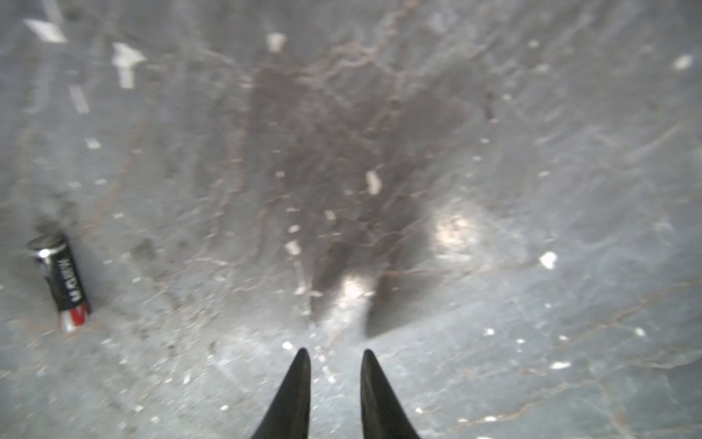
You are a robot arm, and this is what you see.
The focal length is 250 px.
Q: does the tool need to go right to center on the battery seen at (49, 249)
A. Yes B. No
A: B
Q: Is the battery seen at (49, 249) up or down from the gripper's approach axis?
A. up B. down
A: A
